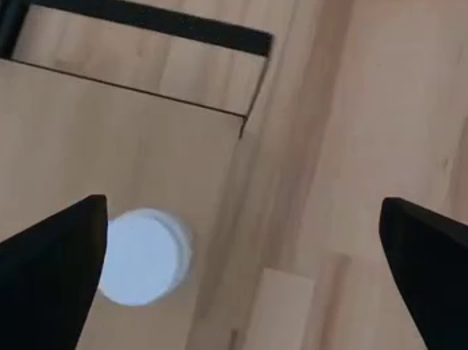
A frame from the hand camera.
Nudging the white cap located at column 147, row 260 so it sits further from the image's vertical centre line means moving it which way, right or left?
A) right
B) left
B) left
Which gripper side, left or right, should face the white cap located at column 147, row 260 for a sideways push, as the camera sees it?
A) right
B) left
B) left
